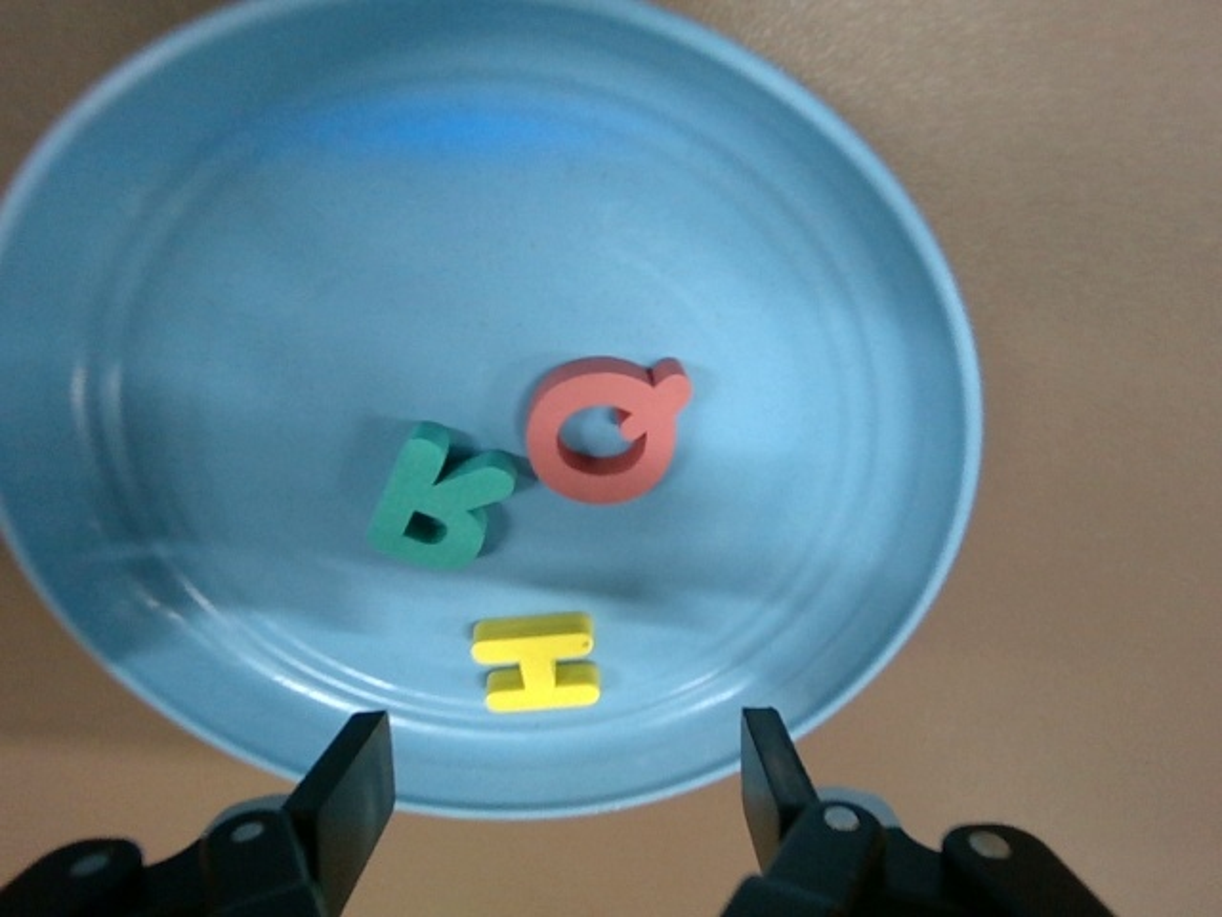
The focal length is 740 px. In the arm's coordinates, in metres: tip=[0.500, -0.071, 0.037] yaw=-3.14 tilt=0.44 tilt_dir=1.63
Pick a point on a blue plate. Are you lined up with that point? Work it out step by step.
Blue plate: pixel (325, 228)
Where the gripper would land: (568, 637)
Gap right in the picture ≈ -0.042 m
Gap up in the picture ≈ 0.102 m
Picture right, in the arm's axes = (cos(yaw), sin(yaw)) = (cos(-3.14), sin(-3.14)) = (-1.000, -0.002)
Picture up, in the arm's axes = (-sin(yaw), cos(yaw)) = (0.002, -1.000)
Move = gap right × picture right + gap up × picture up = -0.042 × (-1.000, -0.002) + 0.102 × (0.002, -1.000) = (0.042, -0.102) m
Goal = tip + move = (0.500, -0.071) + (0.042, -0.102) = (0.542, -0.173) m
Distance to move = √(0.042² + (-0.102)²) = 0.110 m
Lined up (within 0.02 m)? 0.110 ≥ 0.02, so no
